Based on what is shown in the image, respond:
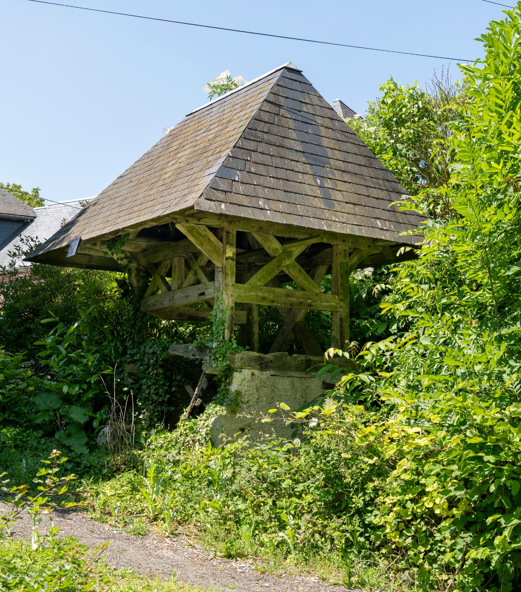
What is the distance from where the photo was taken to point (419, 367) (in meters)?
4.79

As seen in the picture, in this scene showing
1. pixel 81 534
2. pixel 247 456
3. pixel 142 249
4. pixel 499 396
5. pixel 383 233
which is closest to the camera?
pixel 499 396

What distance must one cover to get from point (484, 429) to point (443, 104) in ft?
29.7

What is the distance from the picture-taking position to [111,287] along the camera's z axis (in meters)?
10.3

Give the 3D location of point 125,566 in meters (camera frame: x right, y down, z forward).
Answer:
(-0.92, 1.85, 4.08)

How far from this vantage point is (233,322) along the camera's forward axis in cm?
677

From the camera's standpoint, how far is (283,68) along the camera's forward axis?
8.35m

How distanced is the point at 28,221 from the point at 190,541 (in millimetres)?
26365

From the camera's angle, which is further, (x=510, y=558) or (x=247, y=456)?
(x=247, y=456)

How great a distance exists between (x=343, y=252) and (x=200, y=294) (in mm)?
1944

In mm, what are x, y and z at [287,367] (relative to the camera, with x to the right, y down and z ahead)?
(333, 871, 7223)

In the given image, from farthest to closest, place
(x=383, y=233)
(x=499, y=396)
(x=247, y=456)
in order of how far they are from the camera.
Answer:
(x=383, y=233) > (x=247, y=456) > (x=499, y=396)

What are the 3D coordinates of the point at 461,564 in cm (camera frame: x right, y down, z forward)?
(144, 192, 425)

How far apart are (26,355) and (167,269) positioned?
2.71 m

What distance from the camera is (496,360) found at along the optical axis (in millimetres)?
3672

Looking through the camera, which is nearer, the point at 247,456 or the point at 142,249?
the point at 247,456

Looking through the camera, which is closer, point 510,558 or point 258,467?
point 510,558

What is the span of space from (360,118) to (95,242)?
8148 mm

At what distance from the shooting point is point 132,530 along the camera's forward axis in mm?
5188

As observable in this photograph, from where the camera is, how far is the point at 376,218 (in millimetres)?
7355

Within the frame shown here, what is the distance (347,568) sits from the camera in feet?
14.6

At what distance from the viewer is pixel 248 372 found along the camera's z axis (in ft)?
22.2

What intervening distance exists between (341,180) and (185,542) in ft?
15.3
